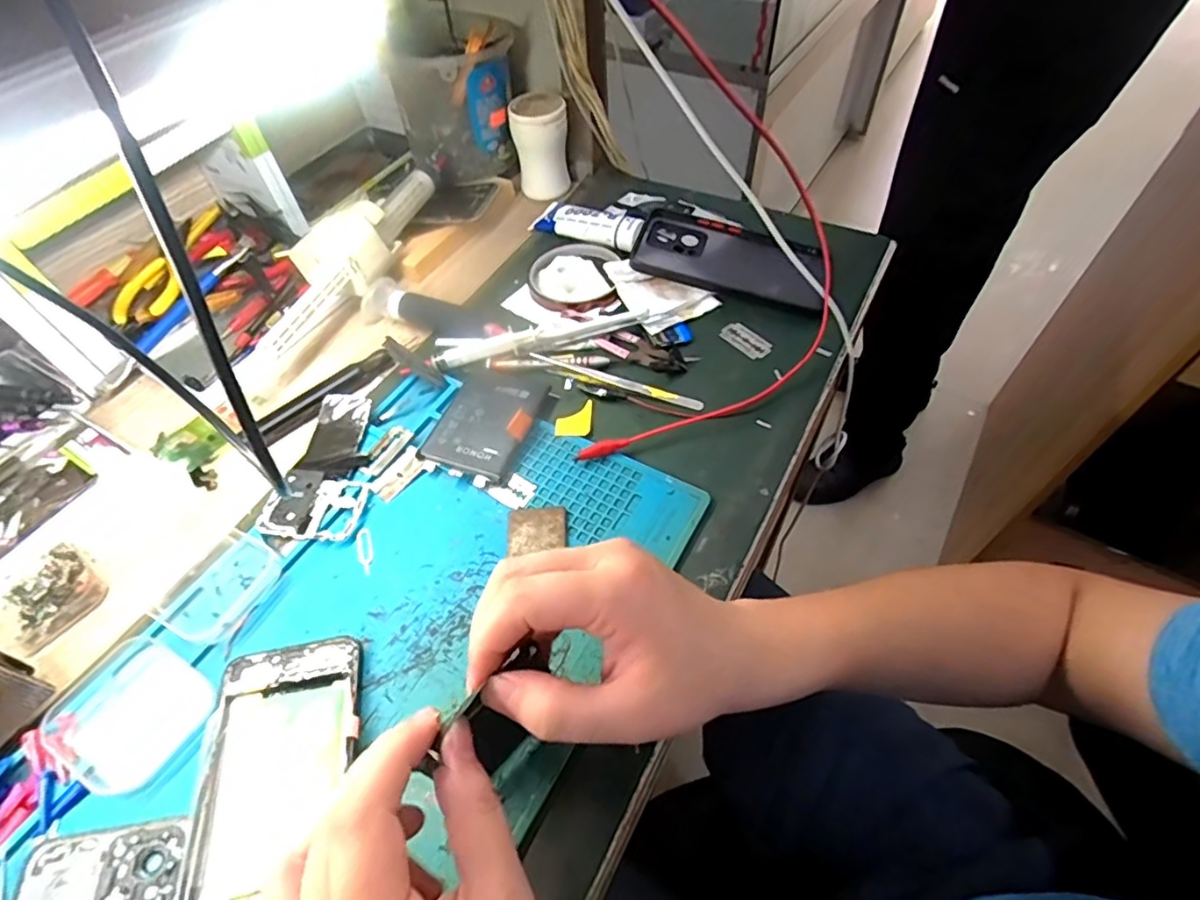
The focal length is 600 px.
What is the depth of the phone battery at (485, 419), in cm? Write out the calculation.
Edges: (541, 374), (493, 483)
Actual span ≈ 8.6 cm
Apparent span = √((541 − 493)² + (483 − 374)²) = 119 px
Distance = focal length × actual span / apparent span = 600 × 8.6 / 119 = 43.4 cm
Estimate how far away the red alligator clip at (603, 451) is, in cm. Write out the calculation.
Edges: (575, 459), (630, 439)
Actual span ≈ 4.0 cm
Apparent span = √((630 − 575)² + (459 − 439)²) = 59 px
Distance = focal length × actual span / apparent span = 600 × 4.0 / 59 = 40.7 cm
